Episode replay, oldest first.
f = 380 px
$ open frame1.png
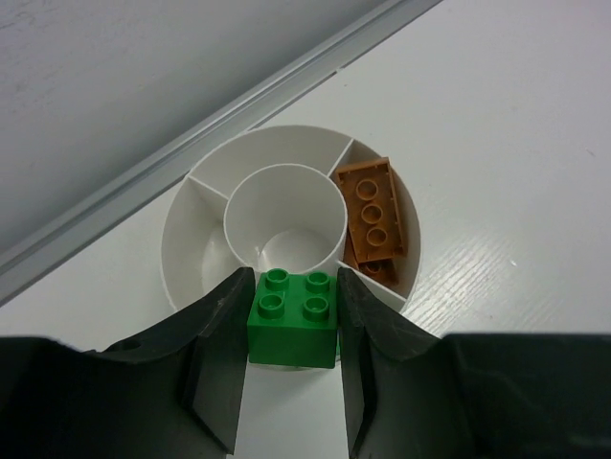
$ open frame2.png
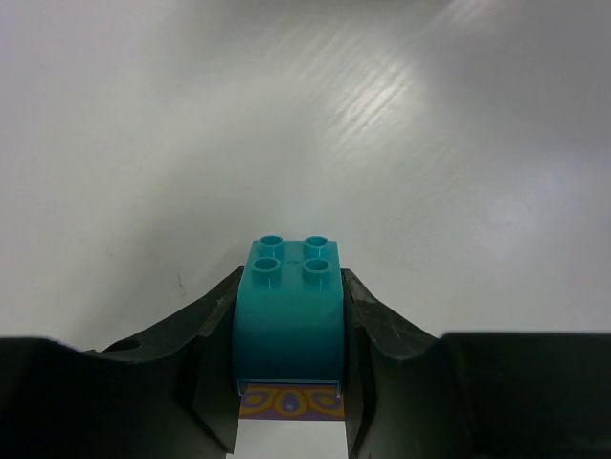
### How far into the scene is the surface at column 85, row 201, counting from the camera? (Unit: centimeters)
Maybe 18.9 cm.

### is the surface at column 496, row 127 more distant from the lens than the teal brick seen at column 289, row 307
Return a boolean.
True

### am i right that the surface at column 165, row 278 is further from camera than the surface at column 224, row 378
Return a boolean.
True

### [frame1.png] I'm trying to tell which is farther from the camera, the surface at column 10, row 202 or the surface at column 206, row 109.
Probably the surface at column 206, row 109.

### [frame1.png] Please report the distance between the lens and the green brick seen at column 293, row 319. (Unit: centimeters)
Depth: 12.5 cm.

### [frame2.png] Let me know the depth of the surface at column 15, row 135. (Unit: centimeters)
Roughly 18.3 cm.

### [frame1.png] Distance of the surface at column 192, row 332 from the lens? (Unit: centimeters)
Roughly 8.3 cm.

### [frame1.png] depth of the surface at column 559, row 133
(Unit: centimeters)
Depth: 33.1 cm.

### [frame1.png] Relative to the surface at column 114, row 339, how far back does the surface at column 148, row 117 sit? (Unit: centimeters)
It's 7.0 cm deeper.

